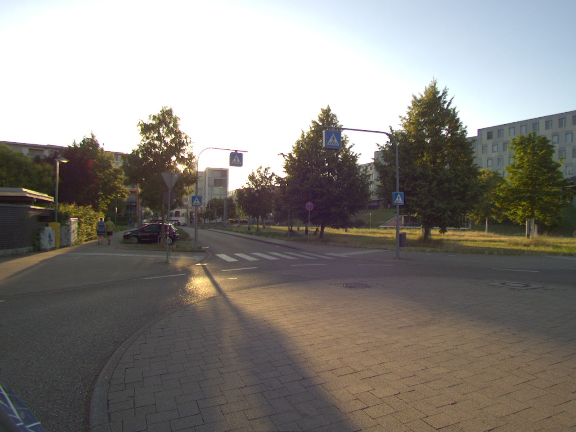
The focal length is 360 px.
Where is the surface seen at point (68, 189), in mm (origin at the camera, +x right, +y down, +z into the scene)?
(-18182, -2158, 29862)

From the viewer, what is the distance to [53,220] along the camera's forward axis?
1874cm

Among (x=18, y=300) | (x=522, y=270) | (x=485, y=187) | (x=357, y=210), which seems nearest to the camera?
(x=18, y=300)

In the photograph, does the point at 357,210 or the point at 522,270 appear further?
the point at 357,210

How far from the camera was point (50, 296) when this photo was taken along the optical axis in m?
8.53

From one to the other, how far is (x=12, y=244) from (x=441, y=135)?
24303mm

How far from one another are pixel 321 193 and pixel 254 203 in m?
19.4

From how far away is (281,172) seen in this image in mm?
30118

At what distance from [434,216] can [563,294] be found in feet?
46.4

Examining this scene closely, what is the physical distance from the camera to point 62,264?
42.0 feet

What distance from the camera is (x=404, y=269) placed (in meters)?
13.6

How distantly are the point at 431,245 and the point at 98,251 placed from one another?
65.6 ft

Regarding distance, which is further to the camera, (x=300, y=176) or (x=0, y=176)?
(x=300, y=176)

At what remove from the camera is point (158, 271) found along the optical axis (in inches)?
517

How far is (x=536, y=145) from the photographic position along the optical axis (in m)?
26.2

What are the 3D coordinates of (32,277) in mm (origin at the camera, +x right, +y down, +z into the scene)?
(-7487, 1755, 10562)

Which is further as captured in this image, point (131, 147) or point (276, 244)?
point (276, 244)

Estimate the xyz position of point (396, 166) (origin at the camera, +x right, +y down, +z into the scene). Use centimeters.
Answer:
(719, -318, 2377)

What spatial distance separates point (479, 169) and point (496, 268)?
34.1 feet

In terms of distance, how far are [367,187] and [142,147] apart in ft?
56.2

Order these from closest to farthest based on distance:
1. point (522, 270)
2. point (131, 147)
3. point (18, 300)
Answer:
point (18, 300)
point (522, 270)
point (131, 147)

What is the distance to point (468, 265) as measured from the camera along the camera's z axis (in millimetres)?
15439

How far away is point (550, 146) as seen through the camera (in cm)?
2645
